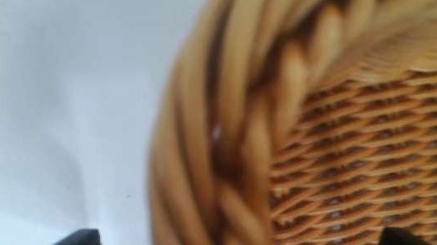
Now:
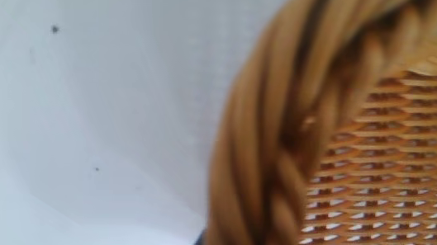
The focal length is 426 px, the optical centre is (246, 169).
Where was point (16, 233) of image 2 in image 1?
[59, 198]
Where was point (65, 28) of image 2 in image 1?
out of view
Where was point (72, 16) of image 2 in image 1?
out of view
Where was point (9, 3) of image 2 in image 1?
out of view
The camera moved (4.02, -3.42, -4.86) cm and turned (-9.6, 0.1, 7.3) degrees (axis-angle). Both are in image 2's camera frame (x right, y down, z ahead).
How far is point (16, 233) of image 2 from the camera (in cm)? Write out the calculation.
In image 1: (59, 198)
Lens distortion: small
Without the rotation = (59, 198) rotated by (9.6, -0.1, -7.3) degrees = (59, 150)
Disparity in y = 150 - 233 = -83 px
Pixels from centre = 150 - 169 = -19 px
Depth = (focal length · move down - pixels from centre · move ahead) / disparity = (426 · (-3.42) - (-19) · (-4.86)) / (-83) = (-1456.92 - 92.34) / (-83) = -1549.26 / (-83) = 18.7 cm
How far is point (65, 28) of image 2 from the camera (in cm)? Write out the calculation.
In image 1: out of view, so can't triangulate
Depth by eye ≈ 16.9 cm
